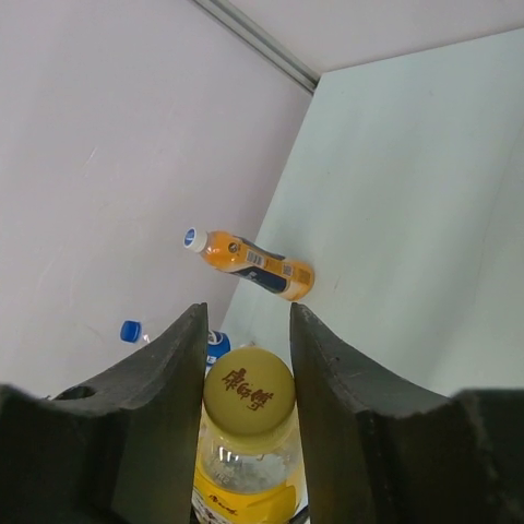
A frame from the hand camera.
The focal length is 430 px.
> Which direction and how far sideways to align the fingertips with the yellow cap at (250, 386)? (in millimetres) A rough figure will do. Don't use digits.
One millimetre right
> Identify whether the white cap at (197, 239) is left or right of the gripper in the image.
Left
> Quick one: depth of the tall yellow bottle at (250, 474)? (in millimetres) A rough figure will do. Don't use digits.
One hundred forty-seven millimetres
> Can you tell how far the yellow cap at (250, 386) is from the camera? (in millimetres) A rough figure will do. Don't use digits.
One hundred twenty-five millimetres
